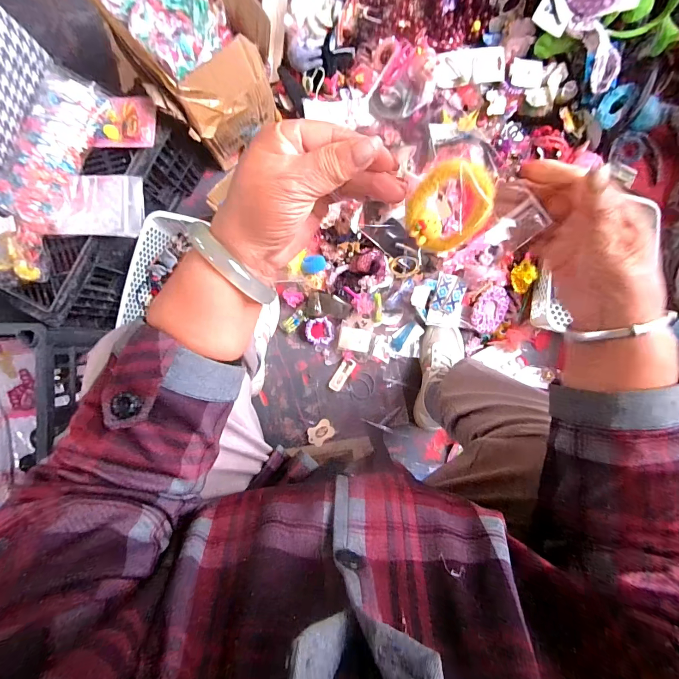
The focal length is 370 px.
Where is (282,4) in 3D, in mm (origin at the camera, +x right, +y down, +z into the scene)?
(-114, -676, 737)

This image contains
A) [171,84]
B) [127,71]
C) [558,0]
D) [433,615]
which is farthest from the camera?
[558,0]

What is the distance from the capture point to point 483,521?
10.54 inches

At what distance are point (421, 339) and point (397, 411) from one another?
16.8 cm

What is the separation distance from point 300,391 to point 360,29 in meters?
0.758

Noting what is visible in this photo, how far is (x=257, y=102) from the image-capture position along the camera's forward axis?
655 mm

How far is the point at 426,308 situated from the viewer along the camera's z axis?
0.760 m

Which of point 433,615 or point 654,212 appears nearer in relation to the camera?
point 433,615

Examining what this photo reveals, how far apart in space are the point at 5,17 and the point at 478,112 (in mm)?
774

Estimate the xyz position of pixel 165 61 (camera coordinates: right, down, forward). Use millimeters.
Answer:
(-264, -421, 553)

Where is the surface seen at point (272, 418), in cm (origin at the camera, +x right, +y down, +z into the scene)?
(-14.9, 17.5, 80.9)

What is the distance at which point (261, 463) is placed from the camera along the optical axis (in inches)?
16.18

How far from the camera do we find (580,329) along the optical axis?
0.289 meters

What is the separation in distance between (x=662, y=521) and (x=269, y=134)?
373mm

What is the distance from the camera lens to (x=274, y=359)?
80.1 cm

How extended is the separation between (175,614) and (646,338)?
1.110 ft

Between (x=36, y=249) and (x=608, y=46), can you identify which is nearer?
(x=36, y=249)

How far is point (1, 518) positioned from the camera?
22.4cm

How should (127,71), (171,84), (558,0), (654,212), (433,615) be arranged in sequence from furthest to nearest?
(654,212), (558,0), (127,71), (171,84), (433,615)

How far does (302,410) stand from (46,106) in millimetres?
669

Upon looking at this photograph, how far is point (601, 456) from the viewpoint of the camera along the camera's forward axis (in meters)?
0.274

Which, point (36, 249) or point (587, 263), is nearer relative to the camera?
point (587, 263)

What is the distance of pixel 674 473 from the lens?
25.7 cm
